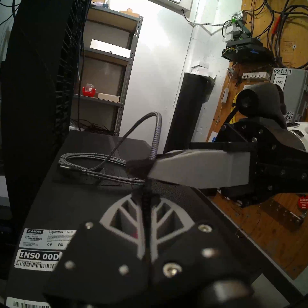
What distance separates the white barcode stickers at column 39, row 258 from the camera in meters? Round it. Just the number.
=> 0.14
Work out how far the point at column 103, row 233 is from the white barcode stickers at column 39, row 258. (in meters) Round it. Just the number.
=> 0.15
Please tell me whether the point at column 258, row 88 or the point at column 200, row 86 is farther from the camera.
=> point at column 200, row 86
